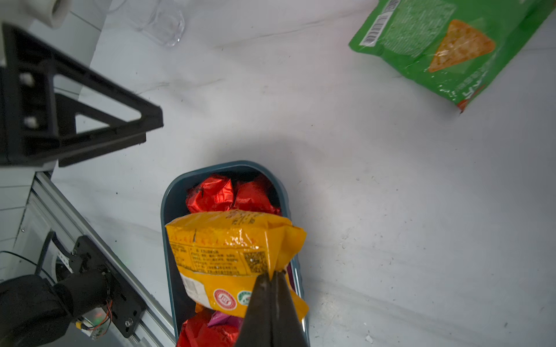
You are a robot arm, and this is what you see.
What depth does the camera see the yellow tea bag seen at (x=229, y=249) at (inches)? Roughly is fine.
4
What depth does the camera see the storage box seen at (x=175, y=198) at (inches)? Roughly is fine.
10
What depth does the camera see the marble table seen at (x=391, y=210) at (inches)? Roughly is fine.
9
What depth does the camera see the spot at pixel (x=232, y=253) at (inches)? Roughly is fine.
4
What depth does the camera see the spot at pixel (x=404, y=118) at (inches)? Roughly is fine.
9
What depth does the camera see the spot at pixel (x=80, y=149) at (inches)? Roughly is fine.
5
